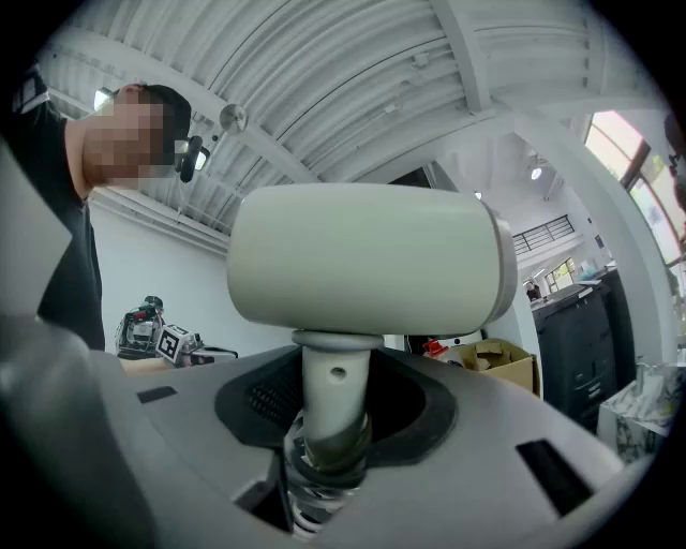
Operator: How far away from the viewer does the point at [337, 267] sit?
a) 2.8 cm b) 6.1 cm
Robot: b
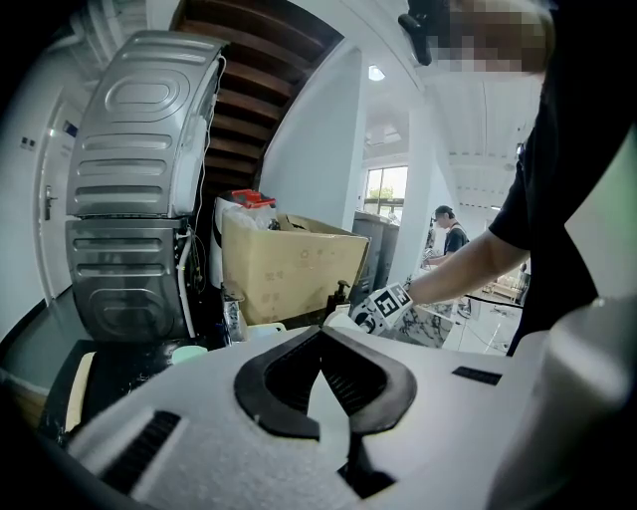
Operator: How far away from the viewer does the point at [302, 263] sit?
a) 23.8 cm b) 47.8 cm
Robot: b
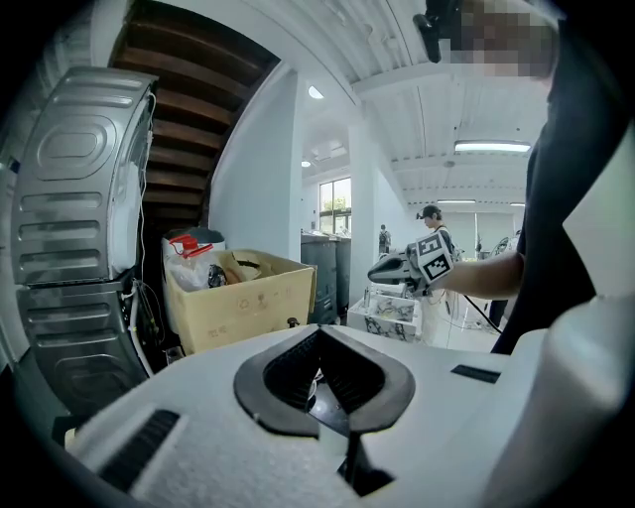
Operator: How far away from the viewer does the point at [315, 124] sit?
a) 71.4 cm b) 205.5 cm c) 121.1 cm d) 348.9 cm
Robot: b
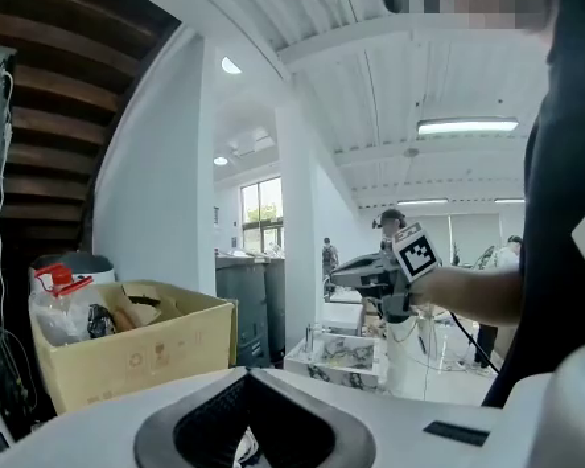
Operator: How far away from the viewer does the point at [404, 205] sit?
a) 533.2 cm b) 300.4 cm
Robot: a
